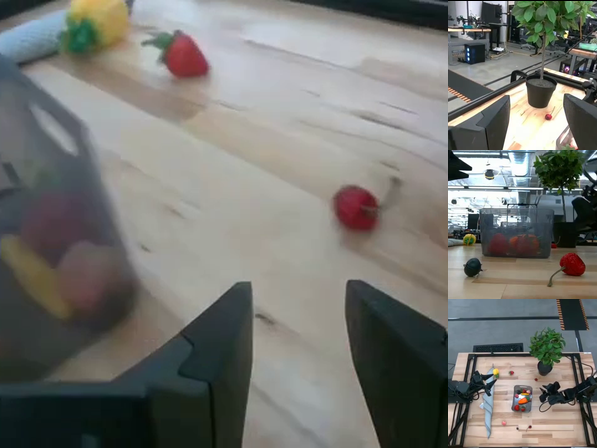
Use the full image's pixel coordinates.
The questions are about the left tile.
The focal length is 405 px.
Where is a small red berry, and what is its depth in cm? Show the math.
Position in the image: (356, 206)
Edges: (334, 208), (379, 208)
Size in the image = 379 - 334 = 45 px
Physical size ≈ 2.2 cm
Distance from the camera = focal length · physical size / size in the image = 405 · 2.2 / 45 = 19.8 cm
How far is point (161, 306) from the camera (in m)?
0.180
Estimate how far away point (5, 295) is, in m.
0.129
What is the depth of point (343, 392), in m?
0.146
